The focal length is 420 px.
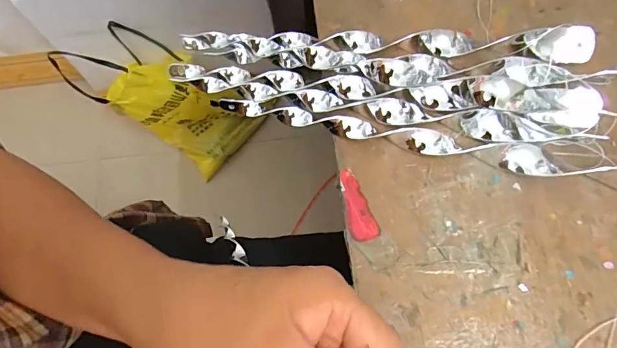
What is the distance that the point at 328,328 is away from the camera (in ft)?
0.585

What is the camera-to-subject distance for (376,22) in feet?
1.079

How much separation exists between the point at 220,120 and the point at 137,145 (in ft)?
0.749

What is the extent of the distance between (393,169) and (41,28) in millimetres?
825

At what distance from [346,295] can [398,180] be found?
0.120 meters

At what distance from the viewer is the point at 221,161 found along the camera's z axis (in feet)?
3.446

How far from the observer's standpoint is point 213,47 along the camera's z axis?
305 millimetres

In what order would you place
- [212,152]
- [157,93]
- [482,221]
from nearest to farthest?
[482,221], [157,93], [212,152]

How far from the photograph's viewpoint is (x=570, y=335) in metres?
0.245

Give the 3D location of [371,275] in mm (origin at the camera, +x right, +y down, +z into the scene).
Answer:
(39, 63, 260)

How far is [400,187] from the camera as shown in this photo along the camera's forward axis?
0.278 meters

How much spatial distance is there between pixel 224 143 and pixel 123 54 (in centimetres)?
29.8

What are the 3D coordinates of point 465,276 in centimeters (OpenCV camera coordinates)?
(9.7, 6.3, 25.8)

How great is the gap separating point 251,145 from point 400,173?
87.4 centimetres

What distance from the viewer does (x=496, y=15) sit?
32.8 cm

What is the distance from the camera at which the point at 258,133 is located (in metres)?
1.122

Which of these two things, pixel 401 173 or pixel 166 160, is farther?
pixel 166 160

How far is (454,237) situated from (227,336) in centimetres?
16.1

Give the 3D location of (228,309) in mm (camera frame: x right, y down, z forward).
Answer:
(-33, 56, 172)

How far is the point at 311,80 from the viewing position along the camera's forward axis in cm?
29.2

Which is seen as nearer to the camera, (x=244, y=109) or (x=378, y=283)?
(x=378, y=283)

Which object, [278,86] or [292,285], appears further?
[278,86]

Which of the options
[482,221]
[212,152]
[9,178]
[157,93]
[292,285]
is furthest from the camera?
[212,152]
